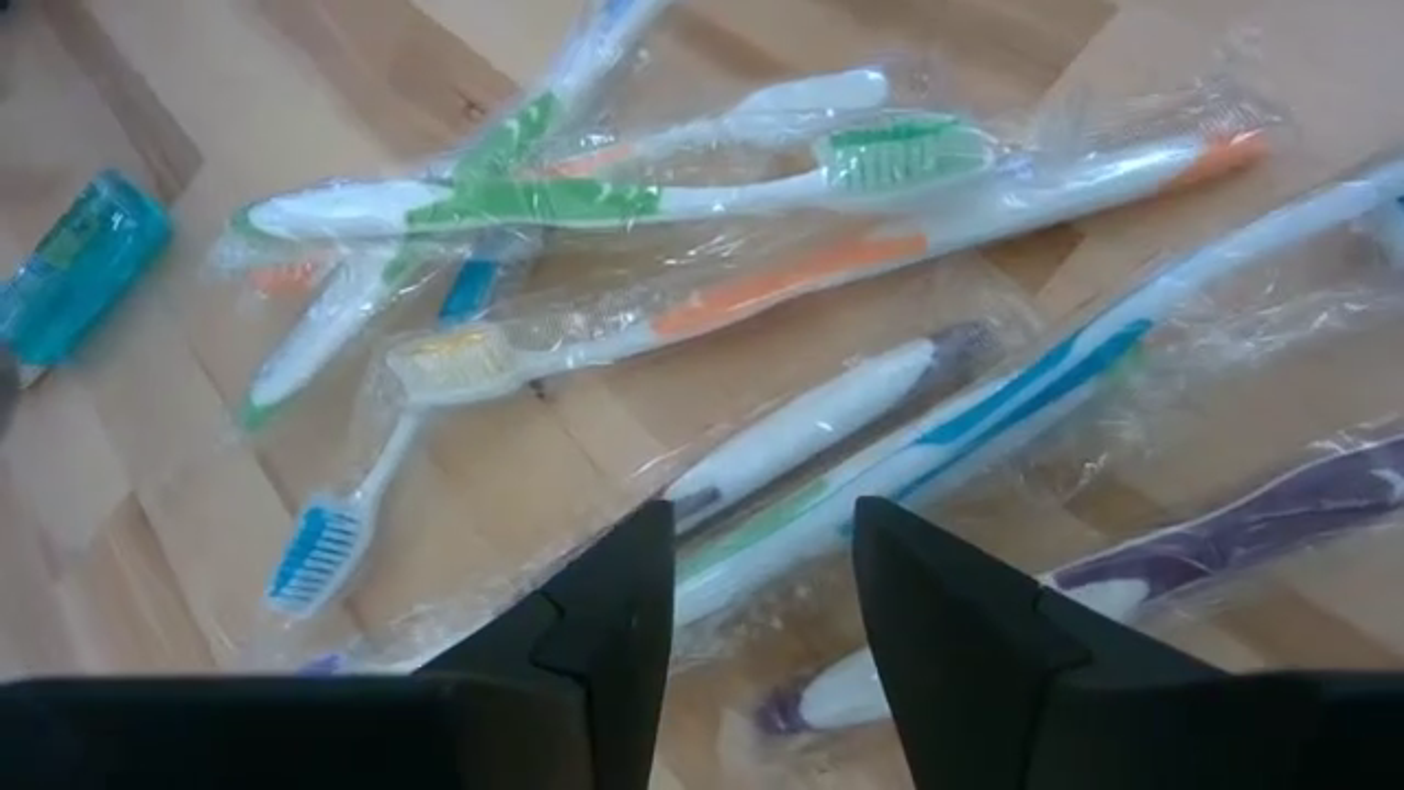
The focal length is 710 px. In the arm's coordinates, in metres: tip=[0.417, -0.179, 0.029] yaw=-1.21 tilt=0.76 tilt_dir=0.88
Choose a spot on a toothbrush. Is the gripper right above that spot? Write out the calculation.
Toothbrush: at (1339, 492)
Spot straight below the gripper: (809, 537)
Offset right in the picture ≈ 0.081 m
Offset up in the picture ≈ 0.005 m
Picture right, in the arm's axes = (cos(yaw), sin(yaw)) = (cos(-1.21), sin(-1.21)) = (0.353, -0.936)
Picture up, in the arm's axes = (-sin(yaw), cos(yaw)) = (0.936, 0.353)
Move = offset right · picture right + offset up · picture up = 0.081 · (0.353, -0.936) + 0.005 · (0.936, 0.353) = (0.033, -0.074) m
New position = tip + move = (0.417, -0.179) + (0.033, -0.074) = (0.450, -0.253) m
Length of the move = √(0.033² + (-0.074)²) = 0.081 m
Lined up (within 0.02 m)? 0.081 ≥ 0.02, so no
